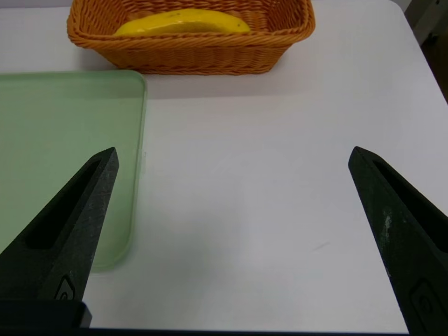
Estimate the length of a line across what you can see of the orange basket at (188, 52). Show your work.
Physical size ~ 27.3 cm
Edges: (69, 37), (306, 37)
Size in the image = 306 - 69 = 237 px
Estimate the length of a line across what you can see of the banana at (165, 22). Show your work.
Physical size ~ 16.0 cm
Edges: (124, 24), (241, 19)
Size in the image = sqrt((241 - 124)**2 + (24 - 19)**2) = 117 px
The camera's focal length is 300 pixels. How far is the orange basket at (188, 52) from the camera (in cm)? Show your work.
Distance = focal length * physical size / size in the image = 300 * 27.3 / 237 = 34.6 cm
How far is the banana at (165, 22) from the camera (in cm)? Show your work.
Distance = focal length * physical size / size in the image = 300 * 16.0 / 117 = 41.0 cm
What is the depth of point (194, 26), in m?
0.415
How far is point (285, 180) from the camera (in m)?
0.355
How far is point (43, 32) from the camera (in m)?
0.484
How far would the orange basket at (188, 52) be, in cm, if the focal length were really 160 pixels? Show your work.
Distance = focal length * physical size / size in the image = 160 * 27.3 / 237 = 18.4 cm
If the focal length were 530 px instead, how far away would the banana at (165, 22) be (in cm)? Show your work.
Distance = focal length * physical size / size in the image = 530 * 16.0 / 117 = 72.5 cm
